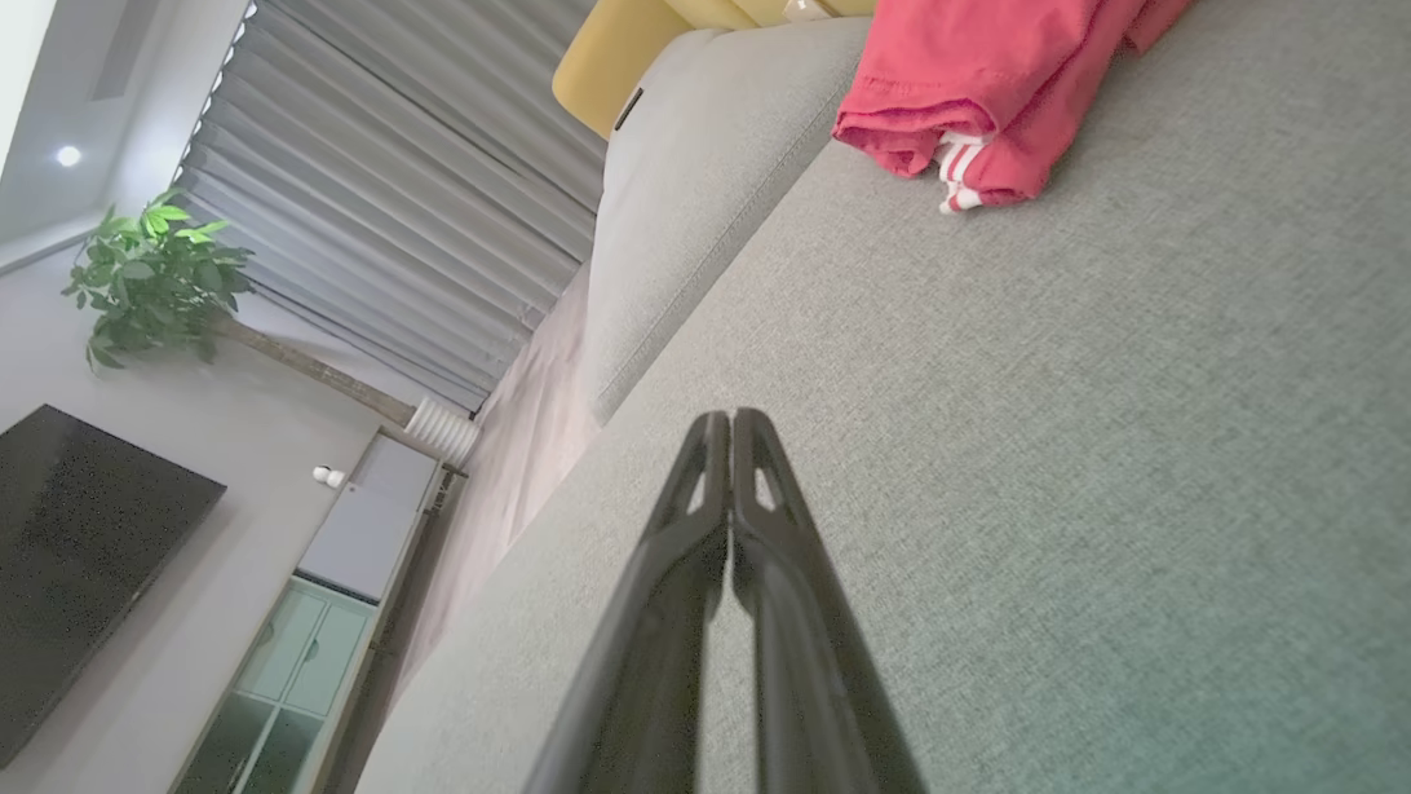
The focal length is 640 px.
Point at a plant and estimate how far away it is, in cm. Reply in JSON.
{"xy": [154, 276], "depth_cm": 281.2}
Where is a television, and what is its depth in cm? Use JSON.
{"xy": [12, 586], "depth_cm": 186.7}
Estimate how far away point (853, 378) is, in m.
0.243
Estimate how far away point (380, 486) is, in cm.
283.2
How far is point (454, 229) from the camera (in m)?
3.801
